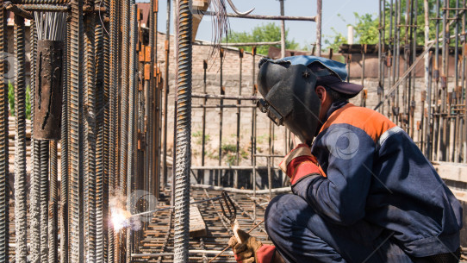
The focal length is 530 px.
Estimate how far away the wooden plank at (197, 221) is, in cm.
489.1
